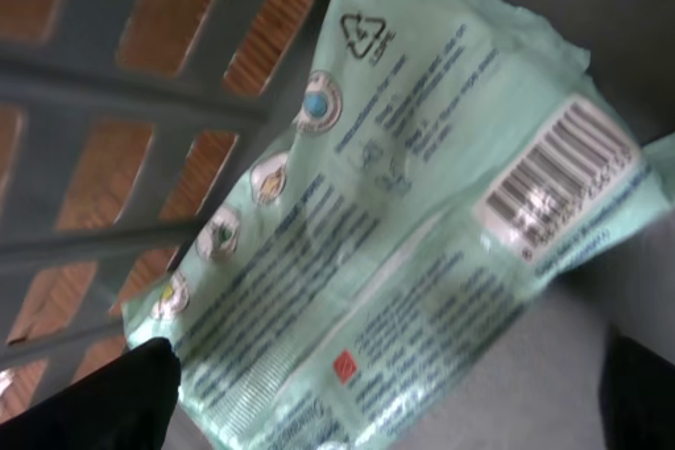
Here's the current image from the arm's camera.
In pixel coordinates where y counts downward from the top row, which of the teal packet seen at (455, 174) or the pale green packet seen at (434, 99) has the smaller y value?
the pale green packet

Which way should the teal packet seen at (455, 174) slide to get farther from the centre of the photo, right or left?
right

